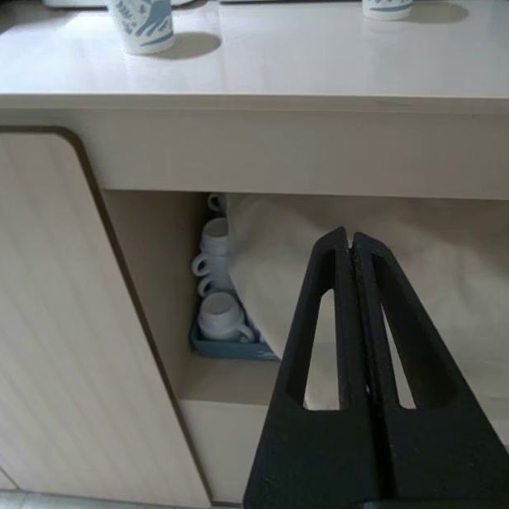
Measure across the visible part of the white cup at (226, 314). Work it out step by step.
Physical size ~ 7.3 cm
Edges: (225, 340), (228, 293)
Size in the image = sqrt((228 - 225)**2 + (340 - 293)**2) = 47 px
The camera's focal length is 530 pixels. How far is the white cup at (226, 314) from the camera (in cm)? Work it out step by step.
Depth = focal length * physical size / size in the image = 530 * 7.3 / 47 = 82.3 cm
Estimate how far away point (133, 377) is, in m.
0.752
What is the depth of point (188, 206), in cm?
83.0
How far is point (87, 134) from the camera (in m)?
0.502
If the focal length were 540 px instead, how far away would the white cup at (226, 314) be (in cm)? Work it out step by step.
Depth = focal length * physical size / size in the image = 540 * 7.3 / 47 = 83.9 cm
